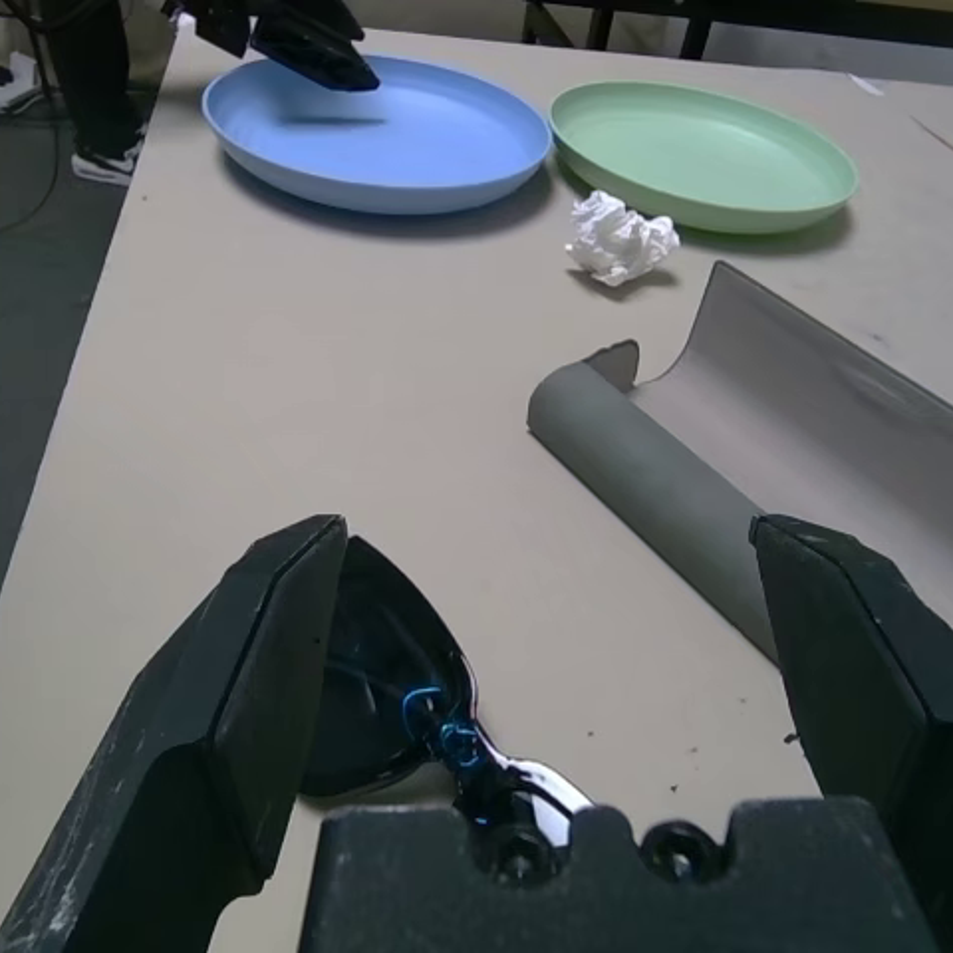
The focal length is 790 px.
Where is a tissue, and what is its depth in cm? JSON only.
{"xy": [618, 247], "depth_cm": 36.1}
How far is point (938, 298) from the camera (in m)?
0.42
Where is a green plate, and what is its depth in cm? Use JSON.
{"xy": [697, 157], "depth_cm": 49.3}
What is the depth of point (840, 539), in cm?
10.6
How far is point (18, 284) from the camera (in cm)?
156.4
